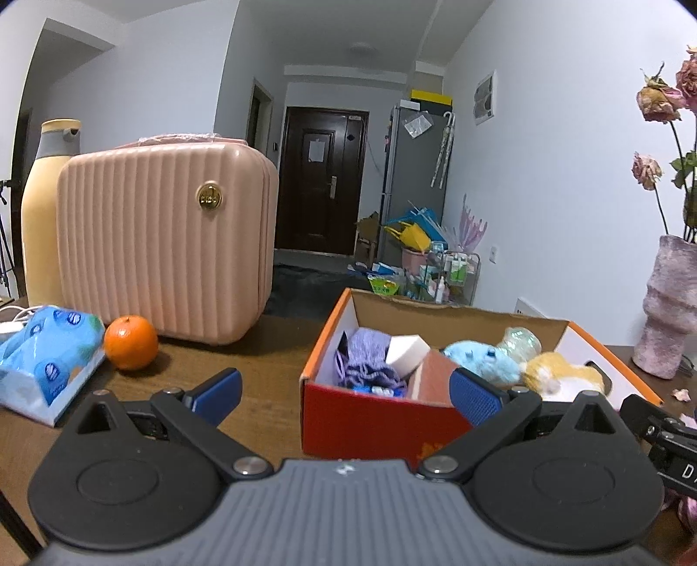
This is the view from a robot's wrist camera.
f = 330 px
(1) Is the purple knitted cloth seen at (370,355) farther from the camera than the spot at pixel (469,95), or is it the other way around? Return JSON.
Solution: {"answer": "spot at pixel (469,95)"}
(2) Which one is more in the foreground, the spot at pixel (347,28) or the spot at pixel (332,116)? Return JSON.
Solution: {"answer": "spot at pixel (347,28)"}
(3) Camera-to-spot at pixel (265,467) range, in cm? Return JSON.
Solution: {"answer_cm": 6}
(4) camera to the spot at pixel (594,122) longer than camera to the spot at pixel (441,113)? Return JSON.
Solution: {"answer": false}
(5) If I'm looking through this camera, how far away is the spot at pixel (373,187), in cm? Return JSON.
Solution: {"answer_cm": 449}
